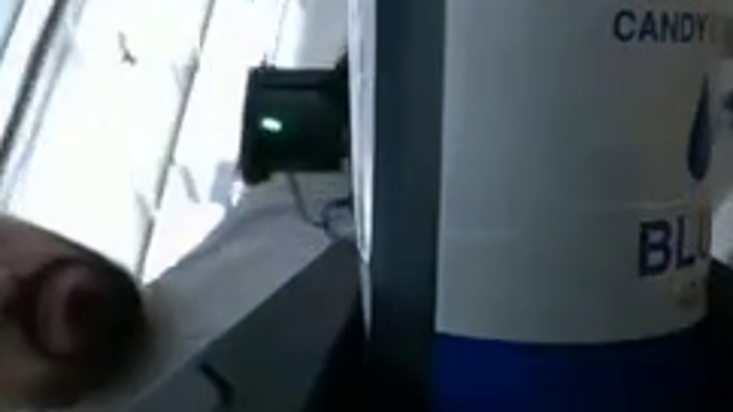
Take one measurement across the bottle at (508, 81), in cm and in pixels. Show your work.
Physical span ≈ 3.1 cm
Endpoints: (352, 81), (710, 81)
Apparent span = 710 - 352 = 358 px
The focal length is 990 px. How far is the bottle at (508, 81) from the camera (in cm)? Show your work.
Distance from the camera = focal length × physical span / apparent span = 990 × 3.1 / 358 = 8.6 cm
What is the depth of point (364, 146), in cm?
8.8
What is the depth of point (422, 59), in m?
0.082
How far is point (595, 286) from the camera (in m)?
0.081
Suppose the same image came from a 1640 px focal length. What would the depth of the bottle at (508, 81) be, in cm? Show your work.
Distance from the camera = focal length × physical span / apparent span = 1640 × 3.1 / 358 = 14.2 cm
